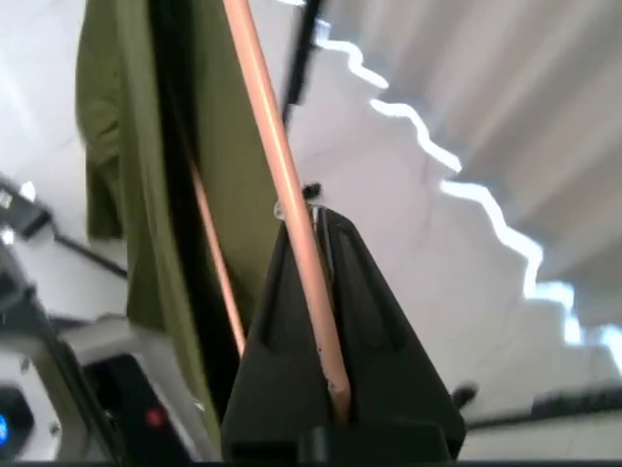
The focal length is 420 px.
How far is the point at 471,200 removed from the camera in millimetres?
1466

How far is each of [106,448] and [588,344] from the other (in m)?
1.325

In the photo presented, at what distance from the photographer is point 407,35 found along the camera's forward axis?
1458 millimetres

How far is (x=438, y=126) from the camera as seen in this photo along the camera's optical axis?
4.936 ft

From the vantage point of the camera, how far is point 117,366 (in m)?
0.750

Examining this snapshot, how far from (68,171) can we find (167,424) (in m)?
0.818

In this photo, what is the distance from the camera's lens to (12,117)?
1204 millimetres

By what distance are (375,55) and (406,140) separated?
1.230ft

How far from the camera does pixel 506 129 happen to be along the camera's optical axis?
128.9 centimetres

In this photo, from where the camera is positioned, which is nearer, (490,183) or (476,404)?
(476,404)

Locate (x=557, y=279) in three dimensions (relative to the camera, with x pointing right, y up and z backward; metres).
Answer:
(0.740, -0.138, -1.314)

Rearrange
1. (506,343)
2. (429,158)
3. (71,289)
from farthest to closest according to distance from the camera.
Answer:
(429,158)
(506,343)
(71,289)

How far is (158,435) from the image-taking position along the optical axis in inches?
28.14

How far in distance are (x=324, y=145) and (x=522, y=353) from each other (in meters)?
0.878

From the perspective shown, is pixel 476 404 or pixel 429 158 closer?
pixel 476 404

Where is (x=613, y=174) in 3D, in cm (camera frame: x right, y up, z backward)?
(73.8, 14.5, -107.4)

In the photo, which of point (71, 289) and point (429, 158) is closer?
point (71, 289)

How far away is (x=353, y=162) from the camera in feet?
4.726

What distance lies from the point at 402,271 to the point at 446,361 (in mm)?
275

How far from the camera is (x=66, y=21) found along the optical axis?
1.436m

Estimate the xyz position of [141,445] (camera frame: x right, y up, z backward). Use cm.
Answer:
(-29.1, -36.4, -69.6)

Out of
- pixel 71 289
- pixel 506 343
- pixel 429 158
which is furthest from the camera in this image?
pixel 429 158

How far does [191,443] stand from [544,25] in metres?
1.255
